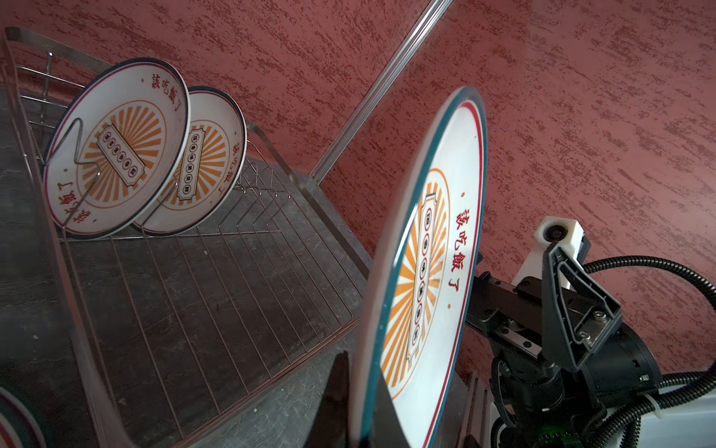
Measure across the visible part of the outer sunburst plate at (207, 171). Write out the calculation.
True size ≈ 16.4 cm
Opposite edges: (171, 234), (229, 96)
Size in pixels = √((229 − 171)² + (234 − 96)²) = 150 px
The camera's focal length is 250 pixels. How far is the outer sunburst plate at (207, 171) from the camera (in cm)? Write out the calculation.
Distance = focal length × true size / size in pixels = 250 × 16.4 / 150 = 27.3 cm
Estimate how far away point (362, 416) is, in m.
0.063
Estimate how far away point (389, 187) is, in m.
0.783
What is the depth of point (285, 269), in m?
0.443
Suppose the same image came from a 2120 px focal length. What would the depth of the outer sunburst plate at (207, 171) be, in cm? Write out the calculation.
Distance = focal length × true size / size in pixels = 2120 × 16.4 / 150 = 231.8 cm
